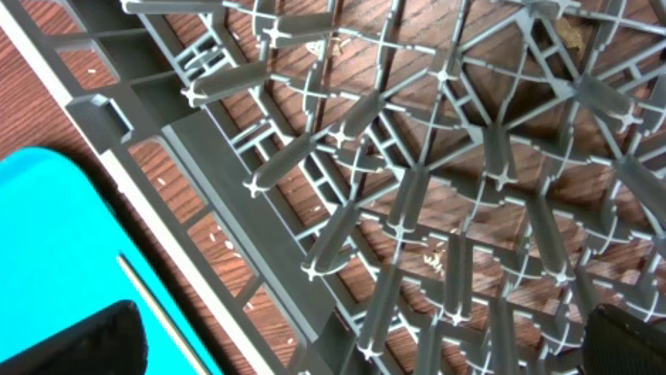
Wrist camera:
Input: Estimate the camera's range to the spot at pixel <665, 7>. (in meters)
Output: 0.215
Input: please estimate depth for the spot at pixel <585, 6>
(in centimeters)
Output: 23.0
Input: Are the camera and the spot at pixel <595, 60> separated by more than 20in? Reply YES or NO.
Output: NO
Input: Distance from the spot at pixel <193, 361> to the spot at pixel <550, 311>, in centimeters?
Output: 29.2
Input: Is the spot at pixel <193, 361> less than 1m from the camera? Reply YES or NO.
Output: YES
